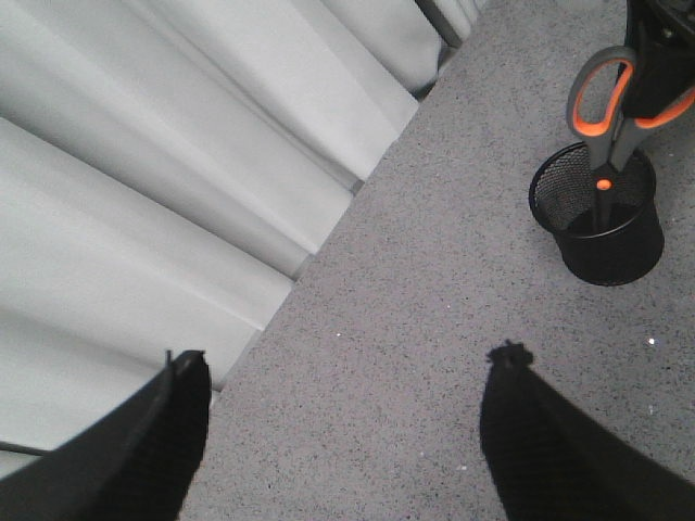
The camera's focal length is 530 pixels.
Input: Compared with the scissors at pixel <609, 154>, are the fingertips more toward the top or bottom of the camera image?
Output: bottom
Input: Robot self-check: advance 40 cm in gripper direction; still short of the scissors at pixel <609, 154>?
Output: no
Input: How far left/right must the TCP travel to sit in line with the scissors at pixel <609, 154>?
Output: right 19.7 cm
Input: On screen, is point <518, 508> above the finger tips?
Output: no
